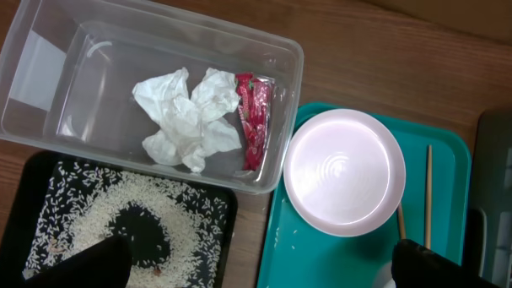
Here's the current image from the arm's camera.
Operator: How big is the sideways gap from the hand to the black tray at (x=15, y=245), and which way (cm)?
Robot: 32.1 left
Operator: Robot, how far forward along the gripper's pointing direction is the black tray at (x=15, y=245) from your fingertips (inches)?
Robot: 7.6
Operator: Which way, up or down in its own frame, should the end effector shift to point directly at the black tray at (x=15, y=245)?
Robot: down
